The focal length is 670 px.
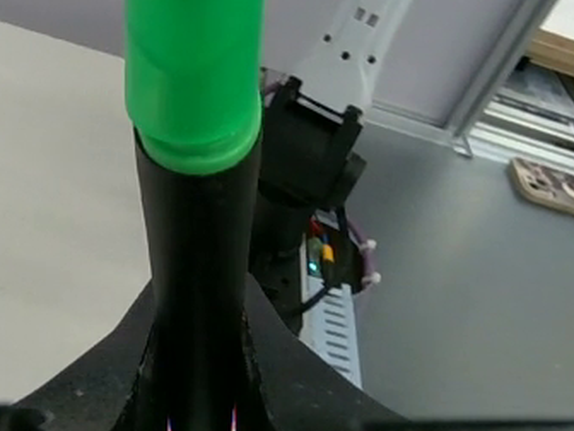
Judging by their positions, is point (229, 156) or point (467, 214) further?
point (467, 214)

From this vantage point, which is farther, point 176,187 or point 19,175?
point 19,175

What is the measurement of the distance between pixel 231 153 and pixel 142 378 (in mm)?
35

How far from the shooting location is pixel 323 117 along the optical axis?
18.46 inches

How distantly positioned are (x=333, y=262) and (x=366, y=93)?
0.591 feet

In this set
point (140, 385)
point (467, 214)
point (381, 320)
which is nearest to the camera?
point (140, 385)

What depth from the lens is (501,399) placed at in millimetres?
553

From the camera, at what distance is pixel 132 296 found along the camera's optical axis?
1.602 ft

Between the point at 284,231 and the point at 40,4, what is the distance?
0.437 m

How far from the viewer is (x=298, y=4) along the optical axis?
759 mm

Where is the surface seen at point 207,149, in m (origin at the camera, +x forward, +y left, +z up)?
(0.074, 0.009, 0.007)

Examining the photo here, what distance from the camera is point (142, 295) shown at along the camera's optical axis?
12.7 cm

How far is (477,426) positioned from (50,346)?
1.430 ft

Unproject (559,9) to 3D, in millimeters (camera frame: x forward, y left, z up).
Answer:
(1117, -432, 329)

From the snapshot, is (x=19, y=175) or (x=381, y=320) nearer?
(x=19, y=175)

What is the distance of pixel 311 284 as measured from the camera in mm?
569

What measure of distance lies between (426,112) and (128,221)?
0.452 m

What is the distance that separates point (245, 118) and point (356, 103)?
0.400 meters

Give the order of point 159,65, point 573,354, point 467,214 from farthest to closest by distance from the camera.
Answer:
point 467,214
point 573,354
point 159,65

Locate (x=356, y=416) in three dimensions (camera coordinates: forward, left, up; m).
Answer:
(0.077, -0.008, -0.023)

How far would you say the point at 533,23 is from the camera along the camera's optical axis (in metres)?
0.767

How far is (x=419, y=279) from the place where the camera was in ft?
2.054

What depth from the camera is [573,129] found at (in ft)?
3.275
